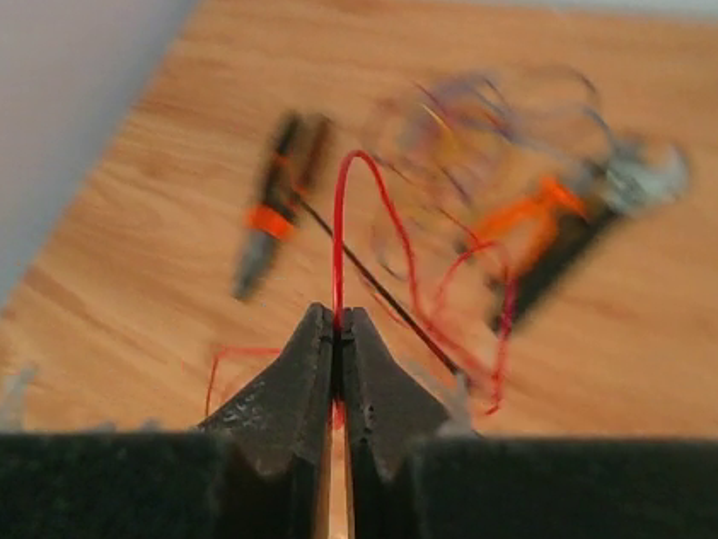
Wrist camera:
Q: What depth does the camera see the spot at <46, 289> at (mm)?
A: About 750 mm.
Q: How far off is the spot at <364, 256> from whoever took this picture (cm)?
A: About 58.4 cm.
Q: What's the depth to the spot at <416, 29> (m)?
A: The camera is 0.667 m from the spot at <416, 29>.
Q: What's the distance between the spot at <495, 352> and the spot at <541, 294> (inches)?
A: Approximately 2.2 in.
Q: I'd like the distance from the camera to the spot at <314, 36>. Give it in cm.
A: 72.9 cm from the camera.
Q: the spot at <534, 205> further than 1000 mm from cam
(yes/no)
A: no
